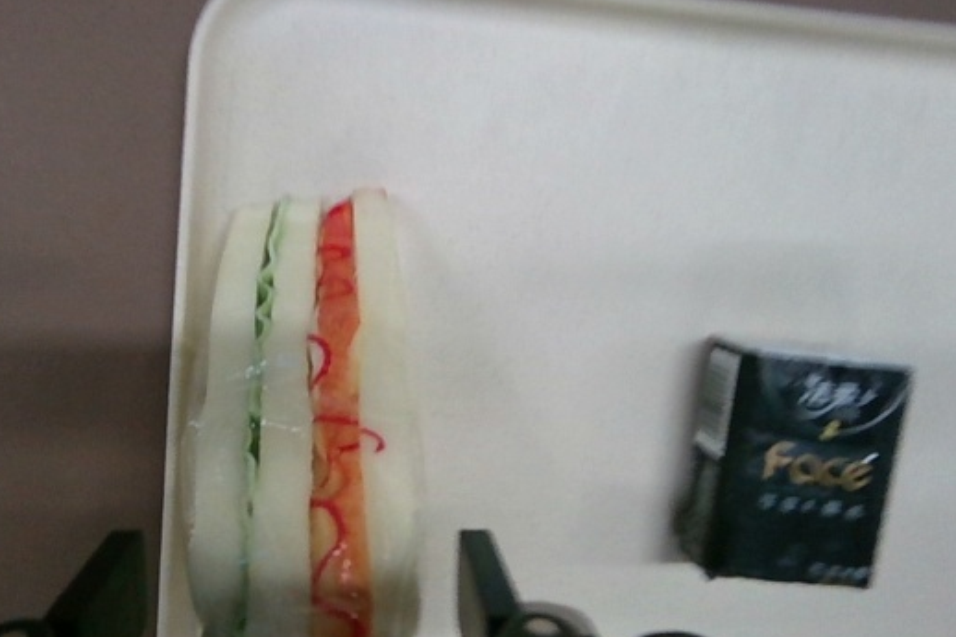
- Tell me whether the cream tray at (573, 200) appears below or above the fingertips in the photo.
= above
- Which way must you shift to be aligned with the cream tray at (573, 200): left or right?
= right
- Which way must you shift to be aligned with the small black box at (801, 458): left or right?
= right
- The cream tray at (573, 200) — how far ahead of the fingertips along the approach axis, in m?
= 0.077
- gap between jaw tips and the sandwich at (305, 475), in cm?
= 2.1
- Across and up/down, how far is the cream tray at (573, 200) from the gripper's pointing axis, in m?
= right 0.070, then up 0.078
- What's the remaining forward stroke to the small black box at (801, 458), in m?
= 0.047
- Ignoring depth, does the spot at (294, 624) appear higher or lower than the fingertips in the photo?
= lower
